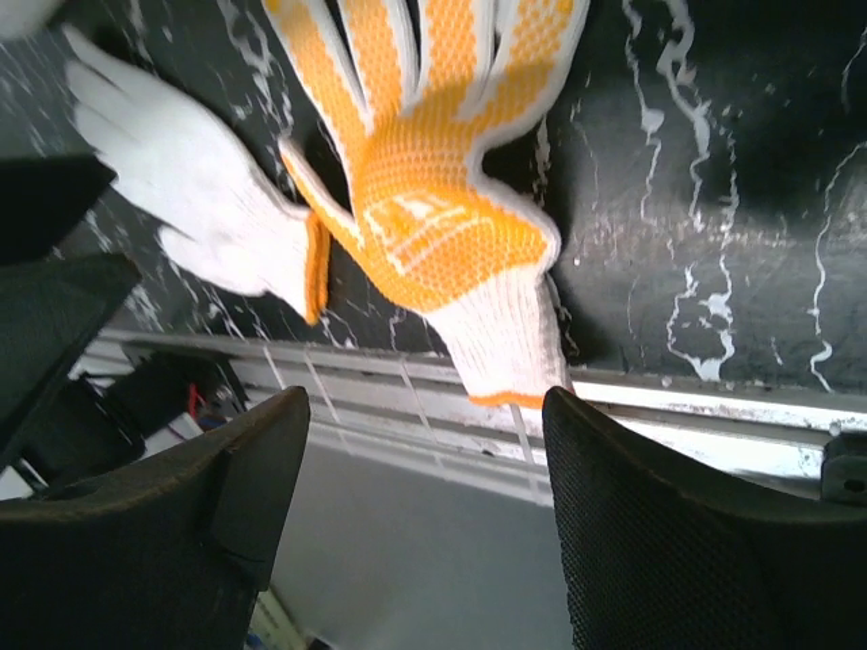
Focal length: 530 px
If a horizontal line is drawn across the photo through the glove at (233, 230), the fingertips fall below it.
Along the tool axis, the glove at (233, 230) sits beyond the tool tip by 17.8 cm.
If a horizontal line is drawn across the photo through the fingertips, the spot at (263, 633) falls below it.
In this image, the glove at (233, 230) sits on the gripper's left.
